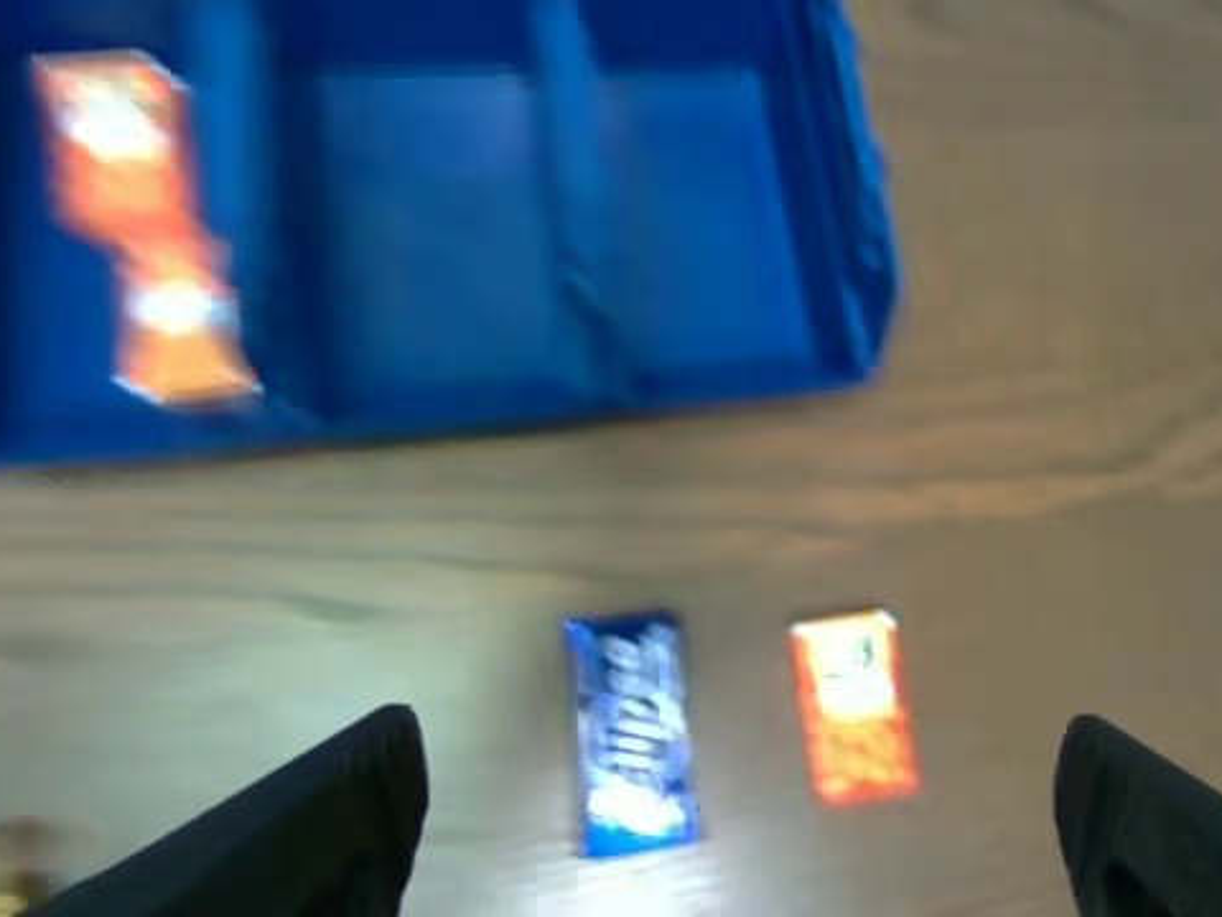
Scanning the photo from the right edge inward, does the blue candy packet @ 632,729 show up later than the orange candy packet @ 849,706?
A) no
B) yes
=> B
Say the orange candy packet @ 849,706 is blown rightward. Does it drift toward the middle or the edge of the image?
A) the edge
B) the middle
=> A
